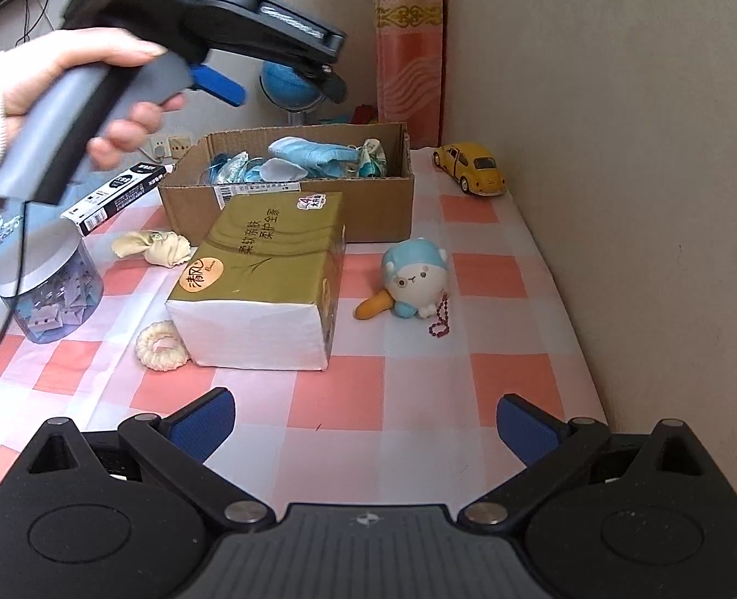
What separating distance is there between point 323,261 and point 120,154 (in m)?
0.136

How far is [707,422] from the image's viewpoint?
0.132 metres

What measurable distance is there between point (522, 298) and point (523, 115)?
0.698 ft

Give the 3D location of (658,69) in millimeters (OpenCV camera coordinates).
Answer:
(159, -126, 154)

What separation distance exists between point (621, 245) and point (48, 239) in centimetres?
44.0

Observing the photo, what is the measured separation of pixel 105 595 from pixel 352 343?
0.241m

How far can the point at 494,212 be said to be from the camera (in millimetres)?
400

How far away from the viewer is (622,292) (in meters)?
0.218

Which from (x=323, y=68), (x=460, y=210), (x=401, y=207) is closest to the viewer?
(x=323, y=68)

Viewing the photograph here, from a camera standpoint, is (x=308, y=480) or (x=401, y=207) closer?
(x=308, y=480)

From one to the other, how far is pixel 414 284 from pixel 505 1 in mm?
388

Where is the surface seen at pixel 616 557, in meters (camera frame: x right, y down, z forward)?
(0.034, 0.036, 0.040)

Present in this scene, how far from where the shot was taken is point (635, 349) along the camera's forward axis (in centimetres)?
20.1

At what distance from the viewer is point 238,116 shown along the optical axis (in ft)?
4.074

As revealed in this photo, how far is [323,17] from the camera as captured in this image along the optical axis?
103.5 cm

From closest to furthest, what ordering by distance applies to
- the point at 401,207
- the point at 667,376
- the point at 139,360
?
the point at 667,376, the point at 139,360, the point at 401,207

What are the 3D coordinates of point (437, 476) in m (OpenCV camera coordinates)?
(0.036, 0.093, 0.197)

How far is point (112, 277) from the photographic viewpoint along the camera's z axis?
1.116 ft

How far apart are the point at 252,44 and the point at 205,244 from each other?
0.445ft

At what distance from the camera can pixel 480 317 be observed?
11.24 inches

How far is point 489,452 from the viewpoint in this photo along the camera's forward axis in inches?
8.09

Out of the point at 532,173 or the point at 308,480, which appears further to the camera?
the point at 532,173

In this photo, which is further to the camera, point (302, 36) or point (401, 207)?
point (401, 207)
